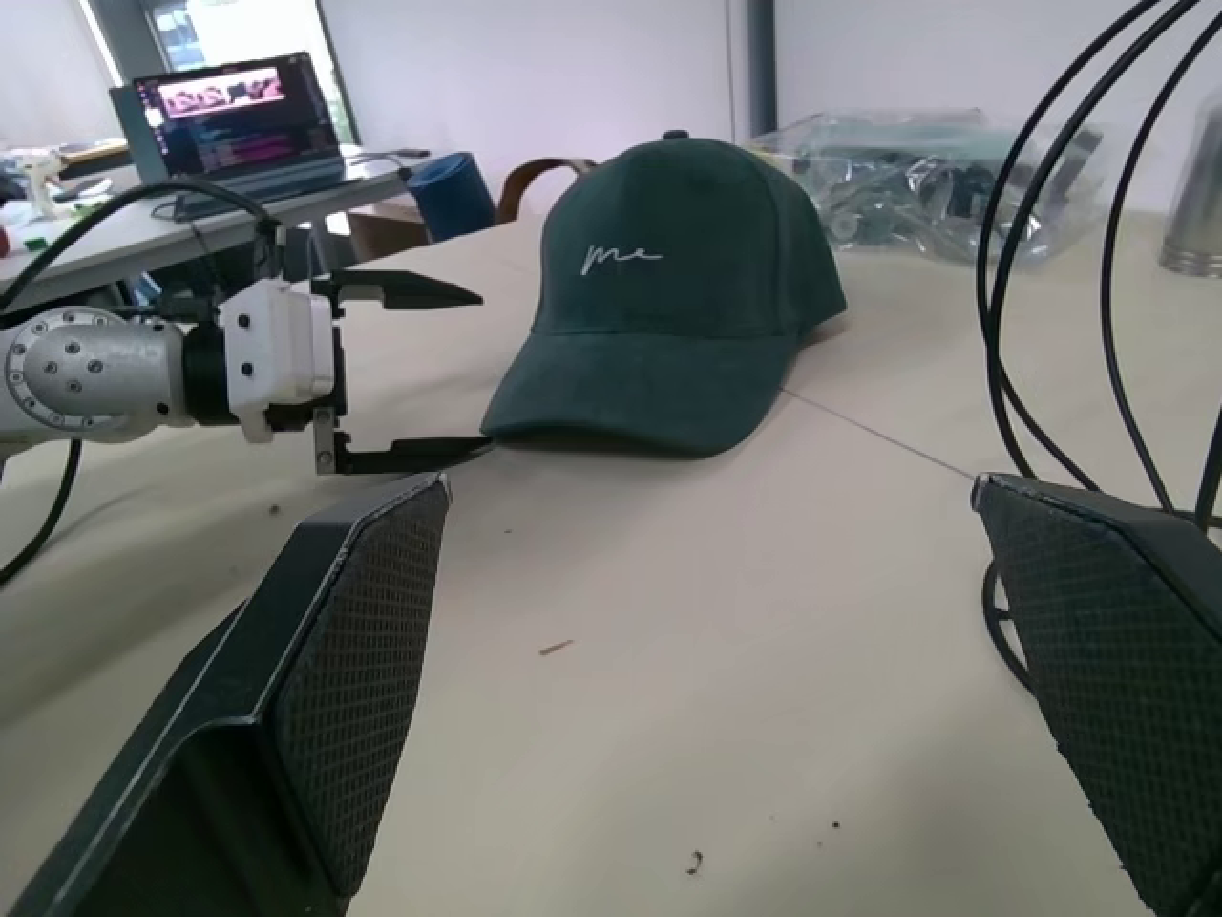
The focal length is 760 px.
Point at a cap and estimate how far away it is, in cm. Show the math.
Location: (690, 268)
Edge pixels: (543, 269), (798, 349)
Span in pixels = √((798 - 543)² + (349 - 269)²) = 267 px
Actual span ≈ 16.4 cm
Depth = focal length × actual span / span in pixels = 760 × 16.4 / 267 = 46.7 cm
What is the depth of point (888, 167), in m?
0.577
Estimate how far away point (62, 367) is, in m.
0.314
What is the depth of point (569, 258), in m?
0.461
